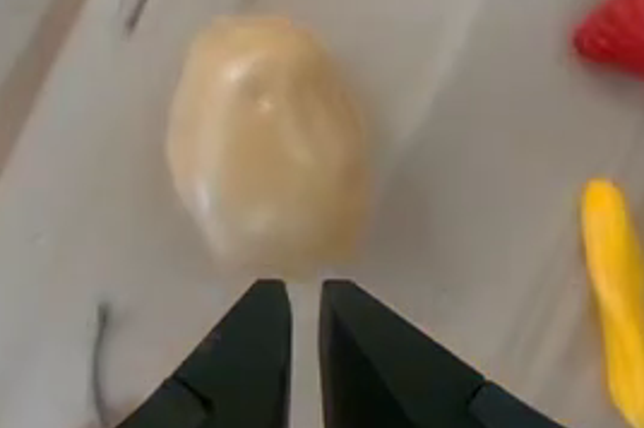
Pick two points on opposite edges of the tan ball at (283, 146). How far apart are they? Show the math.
Real size ≈ 5.1 cm
Edges: (167, 146), (371, 146)
Size in the image = 371 - 167 = 204 px
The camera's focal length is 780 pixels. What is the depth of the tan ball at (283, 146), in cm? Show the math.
Distance = focal length * real size / size in the image = 780 * 5.1 / 204 = 19.5 cm
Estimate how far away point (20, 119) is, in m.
0.19
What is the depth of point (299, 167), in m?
0.19
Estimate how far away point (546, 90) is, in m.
0.20
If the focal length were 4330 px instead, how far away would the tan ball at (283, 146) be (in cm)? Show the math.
Distance = focal length * real size / size in the image = 4330 * 5.1 / 204 = 108.2 cm
